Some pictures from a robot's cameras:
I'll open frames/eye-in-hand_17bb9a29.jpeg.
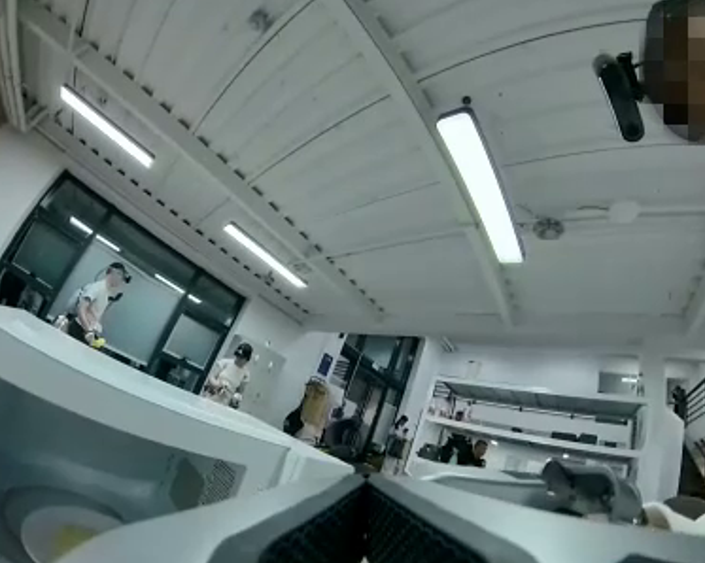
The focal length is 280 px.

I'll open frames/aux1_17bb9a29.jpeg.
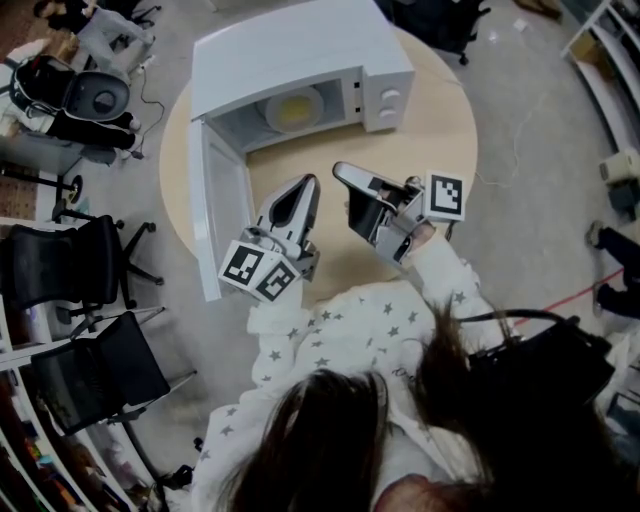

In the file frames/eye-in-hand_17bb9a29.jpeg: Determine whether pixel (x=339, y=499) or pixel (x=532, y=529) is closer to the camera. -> pixel (x=532, y=529)
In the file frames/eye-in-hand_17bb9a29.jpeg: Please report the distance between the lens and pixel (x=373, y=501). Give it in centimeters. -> about 8 cm
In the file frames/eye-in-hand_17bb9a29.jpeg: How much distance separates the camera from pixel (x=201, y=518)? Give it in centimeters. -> about 6 cm
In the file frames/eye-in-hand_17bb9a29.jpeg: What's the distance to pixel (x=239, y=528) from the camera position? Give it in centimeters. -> about 5 cm
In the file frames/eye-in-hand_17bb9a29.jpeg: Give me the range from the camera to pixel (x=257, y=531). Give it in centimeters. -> about 5 cm
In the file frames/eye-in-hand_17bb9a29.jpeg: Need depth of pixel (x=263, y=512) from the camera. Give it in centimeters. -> about 6 cm
